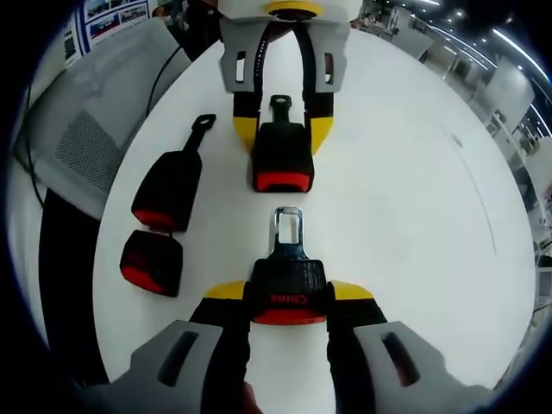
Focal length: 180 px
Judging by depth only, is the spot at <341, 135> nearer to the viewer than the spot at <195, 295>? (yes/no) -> no
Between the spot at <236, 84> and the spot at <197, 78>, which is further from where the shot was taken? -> the spot at <197, 78>
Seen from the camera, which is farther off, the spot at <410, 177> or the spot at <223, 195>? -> the spot at <410, 177>
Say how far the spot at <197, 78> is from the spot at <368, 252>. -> 401 mm
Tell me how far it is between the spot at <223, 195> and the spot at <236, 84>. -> 97 mm
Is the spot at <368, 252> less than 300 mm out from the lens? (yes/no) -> yes
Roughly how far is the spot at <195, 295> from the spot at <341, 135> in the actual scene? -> 228 mm
